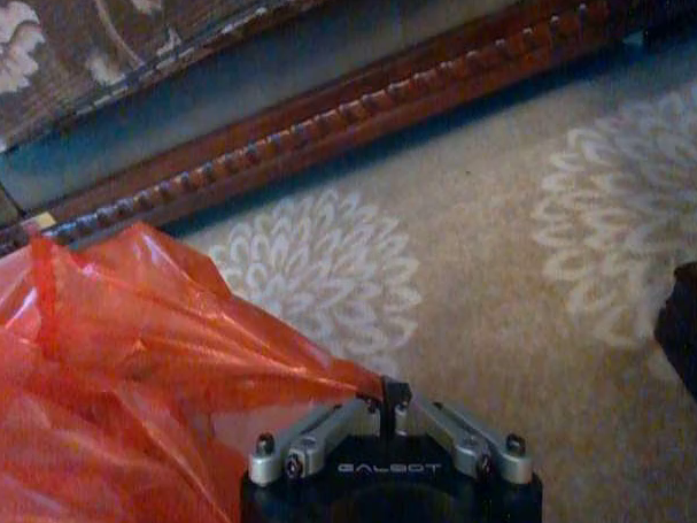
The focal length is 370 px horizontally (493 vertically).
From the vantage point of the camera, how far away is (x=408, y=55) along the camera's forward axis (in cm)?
55.3

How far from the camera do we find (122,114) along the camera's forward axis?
0.573 m

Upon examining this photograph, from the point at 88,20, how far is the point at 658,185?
704 mm

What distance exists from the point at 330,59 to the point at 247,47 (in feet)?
0.386

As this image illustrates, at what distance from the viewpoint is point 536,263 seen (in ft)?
1.514

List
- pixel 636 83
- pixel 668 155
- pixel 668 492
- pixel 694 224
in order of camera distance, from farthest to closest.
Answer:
pixel 636 83, pixel 668 155, pixel 694 224, pixel 668 492

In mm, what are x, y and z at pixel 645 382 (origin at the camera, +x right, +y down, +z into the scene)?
(284, 86, 345)

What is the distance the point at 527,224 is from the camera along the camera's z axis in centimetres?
50.4

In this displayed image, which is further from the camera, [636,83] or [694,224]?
[636,83]

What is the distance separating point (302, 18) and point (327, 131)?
0.408 feet

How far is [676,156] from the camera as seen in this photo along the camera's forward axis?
19.02 inches

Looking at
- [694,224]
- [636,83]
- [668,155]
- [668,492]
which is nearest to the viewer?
[668,492]

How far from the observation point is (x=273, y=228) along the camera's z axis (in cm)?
69.2

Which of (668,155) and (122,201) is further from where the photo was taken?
(122,201)

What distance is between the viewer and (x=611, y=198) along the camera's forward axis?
1.578 feet

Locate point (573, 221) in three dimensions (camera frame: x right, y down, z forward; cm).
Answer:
(29.5, -3.9, 48.1)

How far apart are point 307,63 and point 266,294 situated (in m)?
0.269

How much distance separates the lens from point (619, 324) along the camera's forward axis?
1.261 feet

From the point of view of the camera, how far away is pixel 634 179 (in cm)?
48.5

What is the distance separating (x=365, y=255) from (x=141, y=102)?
37.7 cm

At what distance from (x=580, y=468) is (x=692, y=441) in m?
0.091

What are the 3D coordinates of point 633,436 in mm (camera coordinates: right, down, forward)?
(256, 118, 325)

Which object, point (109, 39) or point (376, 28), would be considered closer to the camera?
point (109, 39)
